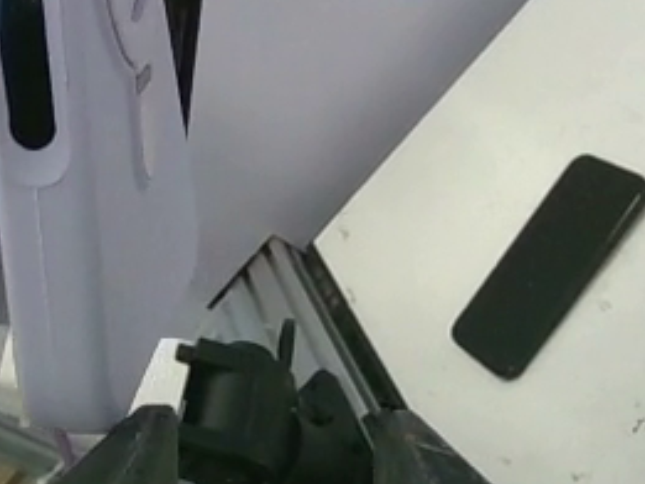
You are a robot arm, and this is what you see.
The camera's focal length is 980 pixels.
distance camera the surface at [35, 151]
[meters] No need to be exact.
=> 0.12 m
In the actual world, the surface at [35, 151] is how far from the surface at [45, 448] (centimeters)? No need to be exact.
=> 79 cm
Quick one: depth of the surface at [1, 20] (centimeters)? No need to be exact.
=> 11 cm
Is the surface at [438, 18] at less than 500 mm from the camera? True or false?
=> false
